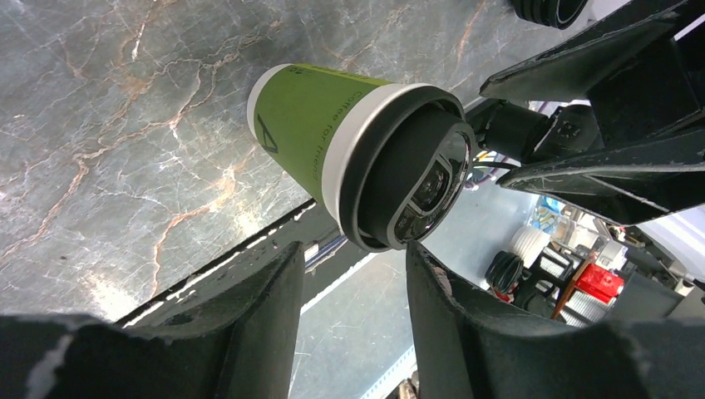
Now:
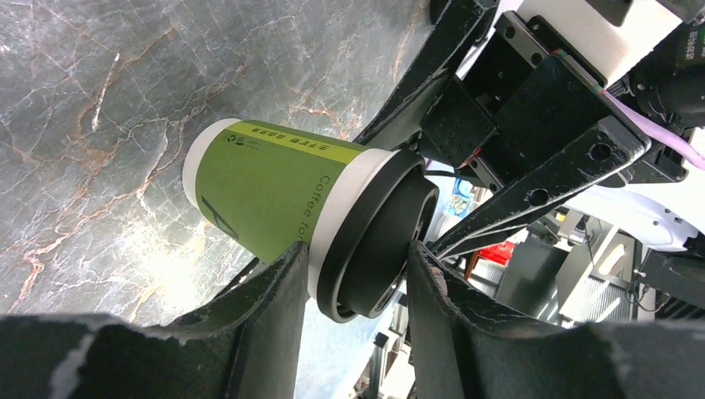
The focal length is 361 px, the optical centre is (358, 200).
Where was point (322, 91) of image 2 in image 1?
[367, 59]
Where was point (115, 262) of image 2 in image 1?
[148, 182]
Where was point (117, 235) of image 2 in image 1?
[151, 158]
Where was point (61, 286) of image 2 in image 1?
[101, 191]
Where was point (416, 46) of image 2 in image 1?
[489, 28]
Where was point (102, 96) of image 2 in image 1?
[141, 31]
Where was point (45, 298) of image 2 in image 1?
[88, 197]
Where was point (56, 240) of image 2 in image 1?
[99, 150]
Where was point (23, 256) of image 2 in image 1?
[72, 157]
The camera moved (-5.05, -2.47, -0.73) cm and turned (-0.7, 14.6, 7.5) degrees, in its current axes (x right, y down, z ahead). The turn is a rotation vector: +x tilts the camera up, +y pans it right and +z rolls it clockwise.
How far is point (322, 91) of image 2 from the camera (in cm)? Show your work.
Same point in image 1: (367, 59)
Lens distortion: small
Corrected for the turn = (367, 59) rotated by (0.7, -14.6, -7.5) degrees = (254, 55)
Shift in x = 254 - 322 = -68 px
Pixels from centre = 254 - 358 = -104 px
Depth = (focal length · move right - pixels from centre · move ahead) / shift = (361 · (-5.05) - (-104) · (-0.73)) / (-68) = (-1823.05 - 75.92) / (-68) = -1898.97 / (-68) = 27.9 cm
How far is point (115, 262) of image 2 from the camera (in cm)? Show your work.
Same point in image 1: (148, 182)
Lens distortion: small
Corrected for the turn = (148, 182) rotated by (0.7, -14.6, -7.5) degrees = (-1, 214)
Shift in x = -1 - 115 = -116 px
Pixels from centre = -1 - 358 = -359 px
Depth = (focal length · move right - pixels from centre · move ahead) / shift = (361 · (-5.05) - (-359) · (-0.73)) / (-116) = (-1823.05 - 262.07) / (-116) = -2085.12 / (-116) = 18.0 cm
